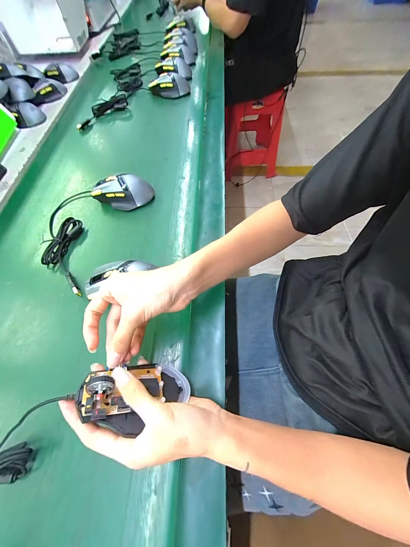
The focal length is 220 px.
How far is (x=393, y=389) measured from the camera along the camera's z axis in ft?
0.832

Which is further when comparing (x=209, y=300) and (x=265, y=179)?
(x=265, y=179)

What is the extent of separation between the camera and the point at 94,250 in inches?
15.91

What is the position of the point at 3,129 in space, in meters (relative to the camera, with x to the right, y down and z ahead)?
(-0.495, -0.353, 0.540)

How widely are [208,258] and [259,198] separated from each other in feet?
4.230

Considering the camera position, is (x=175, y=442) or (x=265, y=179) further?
(x=265, y=179)

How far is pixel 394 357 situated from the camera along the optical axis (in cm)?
25.1

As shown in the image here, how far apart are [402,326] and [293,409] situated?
179 mm

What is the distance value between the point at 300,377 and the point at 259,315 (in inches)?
5.37

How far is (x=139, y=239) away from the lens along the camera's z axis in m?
0.403

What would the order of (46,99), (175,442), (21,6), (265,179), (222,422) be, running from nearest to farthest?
(175,442), (222,422), (46,99), (21,6), (265,179)

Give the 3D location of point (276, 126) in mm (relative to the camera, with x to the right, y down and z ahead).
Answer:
(400, -821, 1224)

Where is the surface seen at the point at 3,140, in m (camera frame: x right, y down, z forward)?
(-0.506, -0.333, 0.550)

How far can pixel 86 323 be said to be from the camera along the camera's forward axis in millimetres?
249

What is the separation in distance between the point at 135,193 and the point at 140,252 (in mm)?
115

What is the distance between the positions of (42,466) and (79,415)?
0.116 metres

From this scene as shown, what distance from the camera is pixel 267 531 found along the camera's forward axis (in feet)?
1.264

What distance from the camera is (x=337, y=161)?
0.267 m

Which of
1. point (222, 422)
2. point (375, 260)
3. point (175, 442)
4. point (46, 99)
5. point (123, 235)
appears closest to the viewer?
point (175, 442)

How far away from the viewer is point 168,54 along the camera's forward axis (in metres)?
0.681

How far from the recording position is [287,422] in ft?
1.055

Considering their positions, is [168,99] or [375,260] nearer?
[375,260]

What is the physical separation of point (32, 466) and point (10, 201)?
459 millimetres
